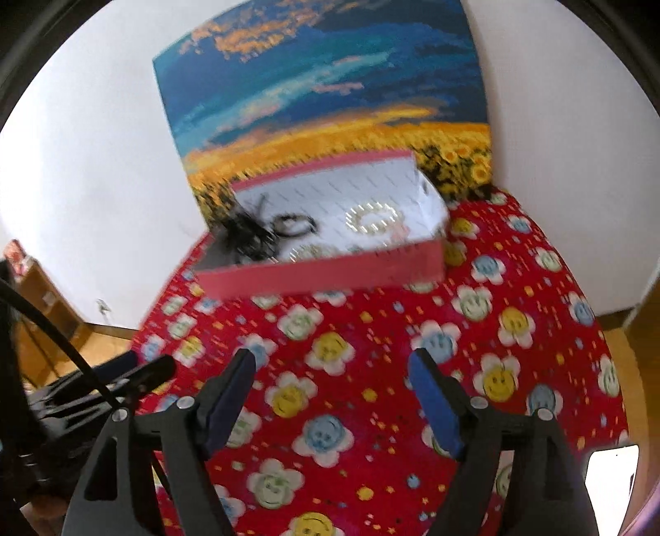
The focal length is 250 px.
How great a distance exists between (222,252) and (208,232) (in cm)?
20.9

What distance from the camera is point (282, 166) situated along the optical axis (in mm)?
339

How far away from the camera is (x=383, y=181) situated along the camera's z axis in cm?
31.8

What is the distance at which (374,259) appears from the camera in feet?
0.70

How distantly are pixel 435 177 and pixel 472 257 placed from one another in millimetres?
141

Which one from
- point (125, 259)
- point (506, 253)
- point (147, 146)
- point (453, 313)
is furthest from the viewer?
point (125, 259)

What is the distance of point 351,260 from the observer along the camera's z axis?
0.22 metres

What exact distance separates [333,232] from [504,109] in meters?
0.34

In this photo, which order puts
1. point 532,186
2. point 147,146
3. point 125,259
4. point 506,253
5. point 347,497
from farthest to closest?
1. point 125,259
2. point 147,146
3. point 532,186
4. point 506,253
5. point 347,497

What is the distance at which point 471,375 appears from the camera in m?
0.16

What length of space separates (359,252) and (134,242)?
708 millimetres

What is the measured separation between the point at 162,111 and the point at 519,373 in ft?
2.07

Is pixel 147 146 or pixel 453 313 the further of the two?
pixel 147 146

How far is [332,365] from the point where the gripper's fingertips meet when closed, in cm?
7.1

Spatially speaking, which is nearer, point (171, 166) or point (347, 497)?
point (347, 497)

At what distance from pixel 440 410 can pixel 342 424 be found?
102 mm

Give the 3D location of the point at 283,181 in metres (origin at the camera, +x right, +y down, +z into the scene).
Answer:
(-0.068, -0.150, 0.335)

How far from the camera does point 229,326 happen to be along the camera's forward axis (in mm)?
252

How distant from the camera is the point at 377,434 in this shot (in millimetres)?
146

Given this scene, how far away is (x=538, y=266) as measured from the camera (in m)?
0.20

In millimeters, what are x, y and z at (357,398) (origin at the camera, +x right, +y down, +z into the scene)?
(19, 81, 169)

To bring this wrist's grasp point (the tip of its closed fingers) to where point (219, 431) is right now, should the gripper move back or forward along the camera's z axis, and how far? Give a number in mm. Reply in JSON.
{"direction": "back", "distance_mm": 62}

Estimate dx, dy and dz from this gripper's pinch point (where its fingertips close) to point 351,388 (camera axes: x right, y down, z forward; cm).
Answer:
(1.4, 3.9, 4.7)

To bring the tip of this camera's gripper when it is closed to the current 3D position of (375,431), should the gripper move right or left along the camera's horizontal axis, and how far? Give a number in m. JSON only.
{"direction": "right", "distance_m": 0.029}

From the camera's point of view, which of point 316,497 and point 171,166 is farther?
point 171,166

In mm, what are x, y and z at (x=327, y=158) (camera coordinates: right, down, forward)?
(-5, -167, 302)

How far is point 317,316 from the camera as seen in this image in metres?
0.23
